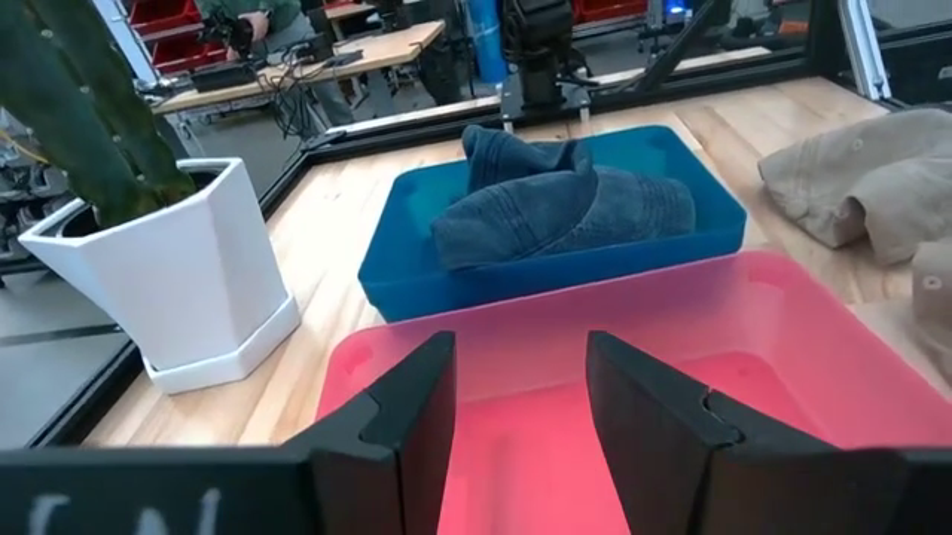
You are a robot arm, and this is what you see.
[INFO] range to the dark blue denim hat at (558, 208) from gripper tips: 0.226 m
